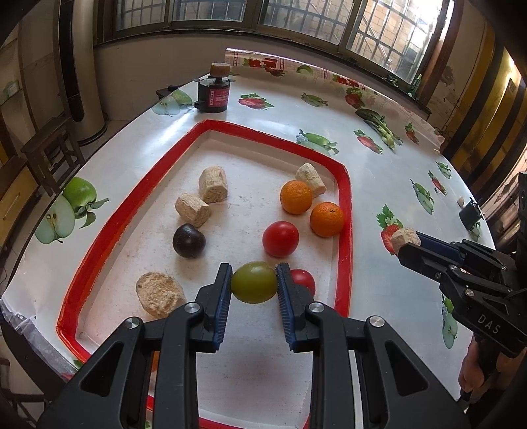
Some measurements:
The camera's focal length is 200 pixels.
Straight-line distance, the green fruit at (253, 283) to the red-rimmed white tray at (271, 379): 9 centimetres.
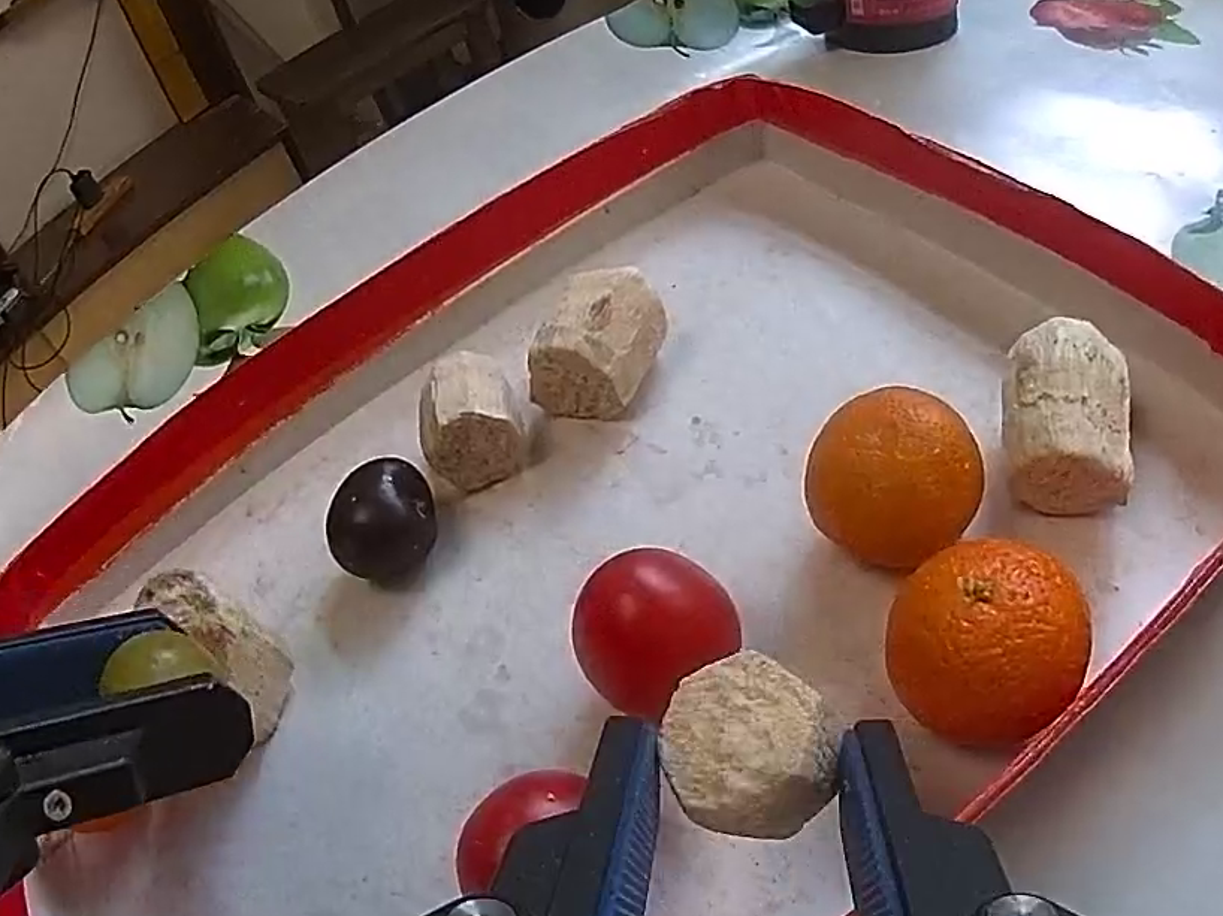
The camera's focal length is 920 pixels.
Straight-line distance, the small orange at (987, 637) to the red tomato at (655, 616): 5 centimetres.
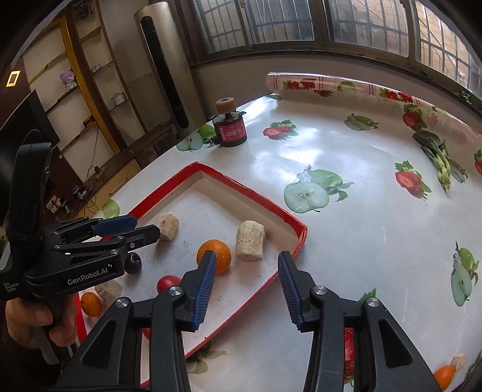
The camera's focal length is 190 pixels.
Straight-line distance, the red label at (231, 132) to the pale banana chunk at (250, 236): 22 centimetres.
